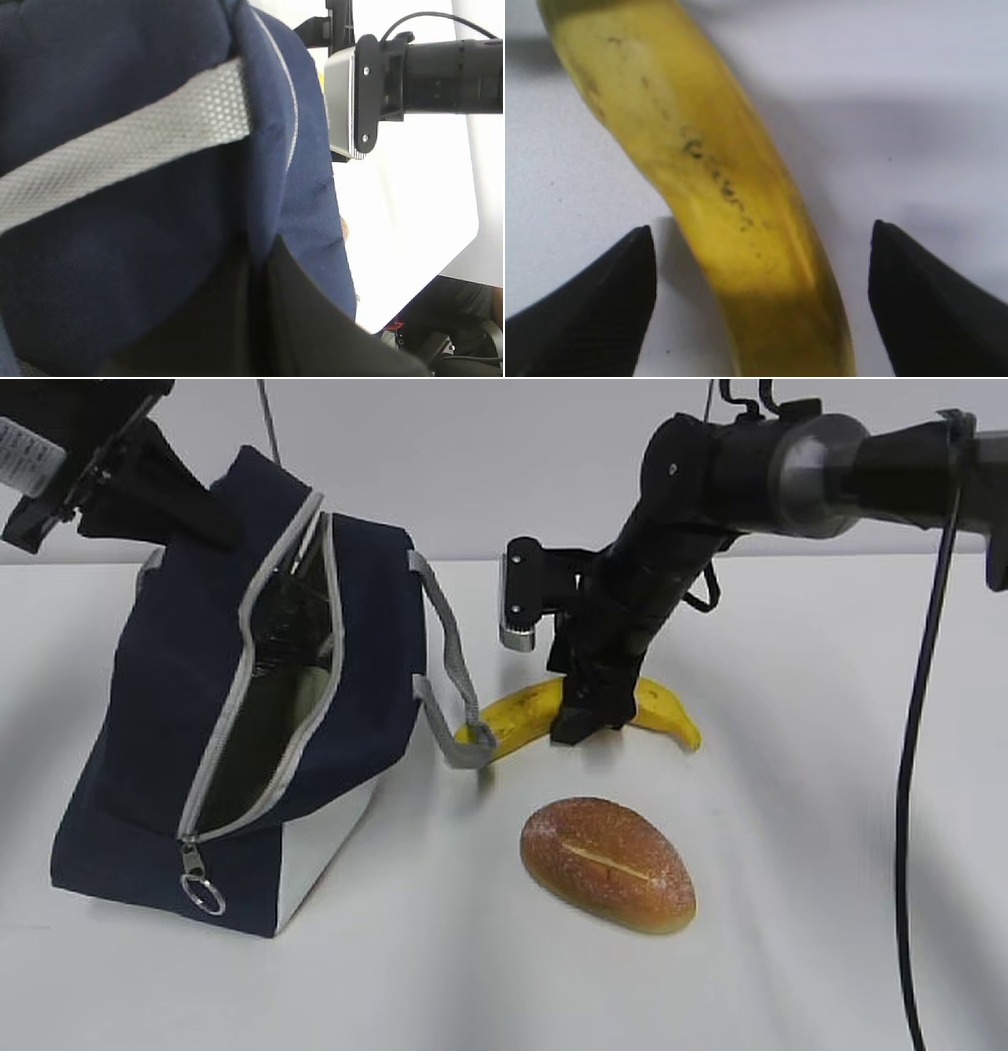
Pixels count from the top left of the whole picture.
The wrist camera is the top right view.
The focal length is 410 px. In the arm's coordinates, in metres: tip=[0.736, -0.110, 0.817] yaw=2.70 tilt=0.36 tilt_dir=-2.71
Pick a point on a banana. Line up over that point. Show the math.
Banana: pixel (706, 148)
Spot straight below the gripper: (764, 253)
Offset right in the picture ≈ -0.018 m
Offset up in the picture ≈ 0.033 m
Picture right, in the arm's axes = (cos(yaw), sin(yaw)) = (cos(2.70), sin(2.70)) = (-0.904, 0.427)
Picture up, in the arm's axes = (-sin(yaw), cos(yaw)) = (-0.427, -0.904)
Move = offset right * picture right + offset up * picture up = -0.018 * (-0.904, 0.427) + 0.033 * (-0.427, -0.904) = (0.002, -0.038) m
Goal = tip + move = (0.736, -0.110) + (0.002, -0.038) = (0.738, -0.148) m
Distance to move = sqrt(0.002^2 + (-0.038)^2) = 0.038 m
Lined up before the move (within 0.02 m)? 0.038 >= 0.02, so no
